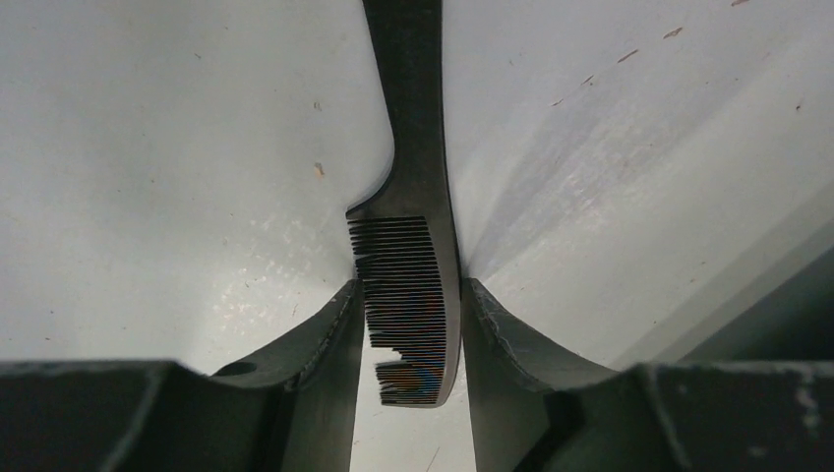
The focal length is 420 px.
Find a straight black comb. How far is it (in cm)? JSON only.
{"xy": [403, 238], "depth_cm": 13.5}
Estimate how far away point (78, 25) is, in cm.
9.5
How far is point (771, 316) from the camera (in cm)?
17.3
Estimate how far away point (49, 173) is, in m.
0.117
